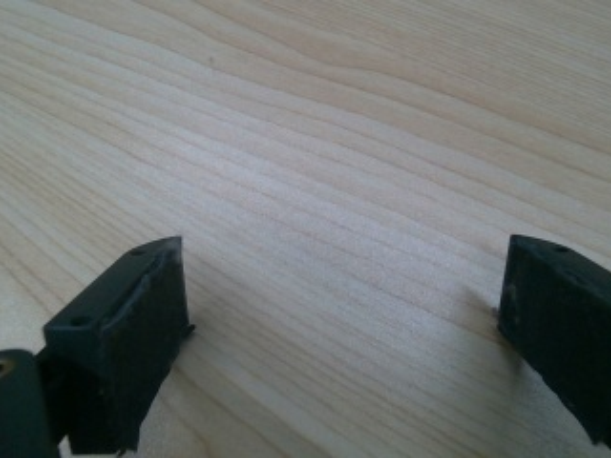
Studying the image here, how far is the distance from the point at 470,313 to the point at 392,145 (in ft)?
0.19

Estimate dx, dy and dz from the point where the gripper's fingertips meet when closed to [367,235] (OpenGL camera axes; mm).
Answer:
(8, 4, -8)

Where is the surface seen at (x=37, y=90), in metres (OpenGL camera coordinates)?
(-0.095, 0.049, -0.147)

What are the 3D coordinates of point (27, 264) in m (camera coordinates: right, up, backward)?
(-0.077, -0.010, -0.115)

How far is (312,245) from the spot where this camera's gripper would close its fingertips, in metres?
0.01

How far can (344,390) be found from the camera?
100 mm

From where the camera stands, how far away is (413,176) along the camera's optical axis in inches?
5.13

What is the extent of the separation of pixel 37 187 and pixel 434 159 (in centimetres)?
12.5

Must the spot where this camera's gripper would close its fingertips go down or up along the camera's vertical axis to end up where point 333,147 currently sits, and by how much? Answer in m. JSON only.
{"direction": "up", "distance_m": 0.033}

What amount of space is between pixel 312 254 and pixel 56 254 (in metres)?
0.07

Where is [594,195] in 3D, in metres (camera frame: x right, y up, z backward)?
(0.090, 0.010, -0.127)

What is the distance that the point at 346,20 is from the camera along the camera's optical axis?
0.550 feet

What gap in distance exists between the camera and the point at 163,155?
0.438 ft

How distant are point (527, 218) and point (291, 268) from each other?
72 mm

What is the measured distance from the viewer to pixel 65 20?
0.547 ft

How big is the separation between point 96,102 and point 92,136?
1.6 cm

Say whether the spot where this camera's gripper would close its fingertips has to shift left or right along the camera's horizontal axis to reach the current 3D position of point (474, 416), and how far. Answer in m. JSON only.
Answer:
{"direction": "right", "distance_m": 0.030}

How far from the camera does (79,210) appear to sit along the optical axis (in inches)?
4.86

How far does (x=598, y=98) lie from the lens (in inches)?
5.82

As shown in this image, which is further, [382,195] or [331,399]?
[382,195]

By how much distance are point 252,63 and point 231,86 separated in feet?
0.05

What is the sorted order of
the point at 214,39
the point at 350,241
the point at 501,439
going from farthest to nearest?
the point at 214,39, the point at 350,241, the point at 501,439

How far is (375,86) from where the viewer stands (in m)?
0.15

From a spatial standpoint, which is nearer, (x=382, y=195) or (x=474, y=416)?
(x=474, y=416)

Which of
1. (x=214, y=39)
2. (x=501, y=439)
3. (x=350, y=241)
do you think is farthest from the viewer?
(x=214, y=39)

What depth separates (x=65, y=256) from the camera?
0.381ft

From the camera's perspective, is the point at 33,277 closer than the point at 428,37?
Yes
